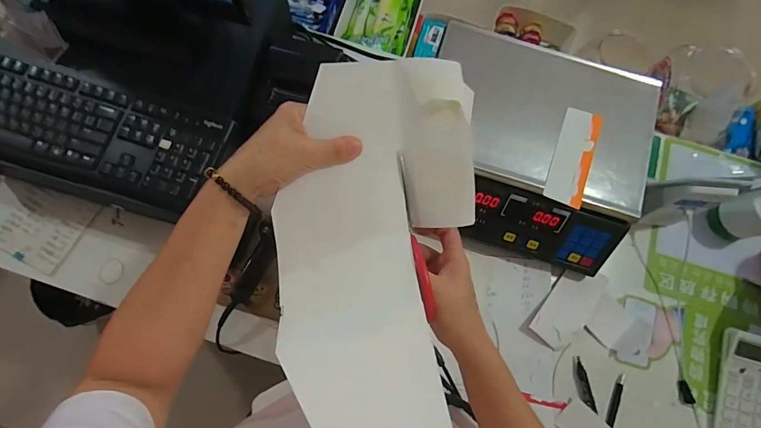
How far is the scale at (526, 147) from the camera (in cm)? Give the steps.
Endpoints: (436, 54), (654, 121)
Real span: about 35.4 cm
Apparent span = sqrt((654 - 436)^2 + (121 - 54)^2) = 228 px
Focal length: about 380 px
Depth = focal length * real span / apparent span = 380 * 35.4 / 228 = 59.0 cm
